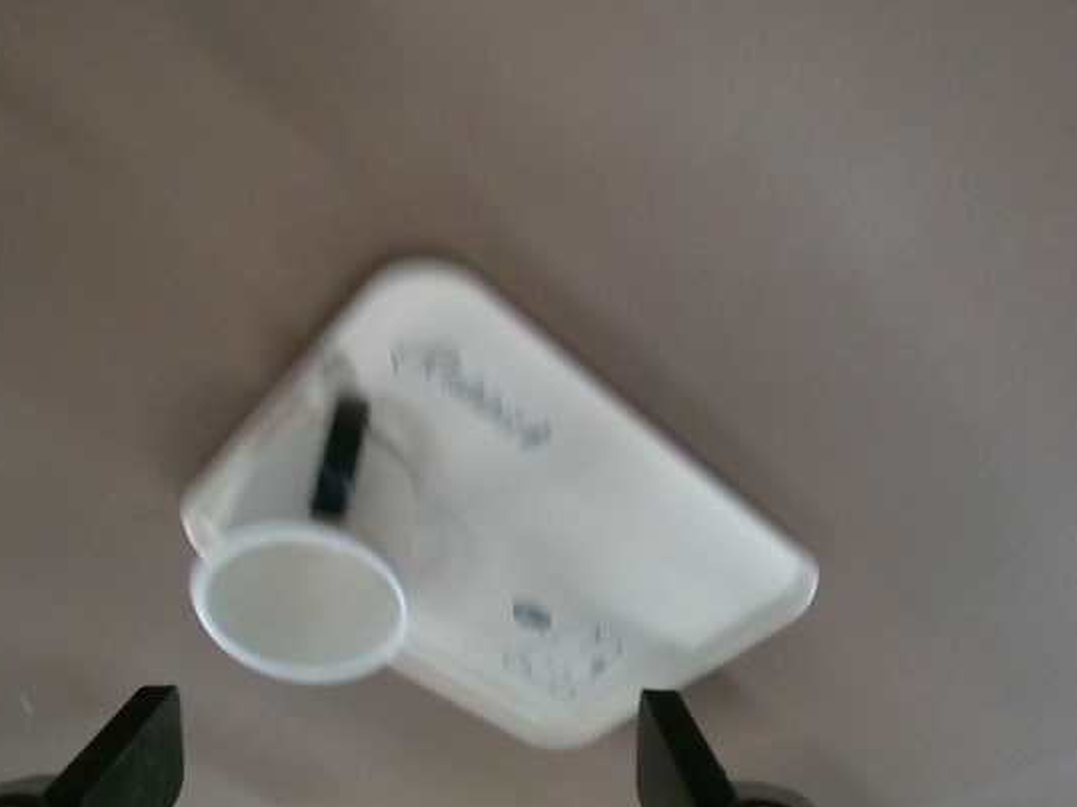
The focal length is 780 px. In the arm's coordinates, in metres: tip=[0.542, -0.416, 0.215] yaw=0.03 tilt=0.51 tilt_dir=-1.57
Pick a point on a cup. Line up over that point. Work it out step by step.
Cup: pixel (298, 594)
Where the gripper would land: (438, 305)
Gap right in the image ≈ -0.072 m
Gap up in the image ≈ -0.131 m
Image right, in the arm's axes = (cos(yaw), sin(yaw)) = (cos(0.03), sin(0.03)) = (1.000, 0.030)
Image up, in the arm's axes = (-sin(yaw), cos(yaw)) = (-0.030, 1.000)
Move = gap right × image right + gap up × image up = -0.072 × (1.000, 0.030) + (-0.131) × (-0.030, 1.000) = (-0.068, -0.133) m
New position = tip + move = (0.542, -0.416) + (-0.068, -0.133) = (0.474, -0.549) m
Distance to move = √((-0.068)² + (-0.133)²) = 0.149 m
Lined up already (within 0.02 m)? 0.149 ≥ 0.02, so no
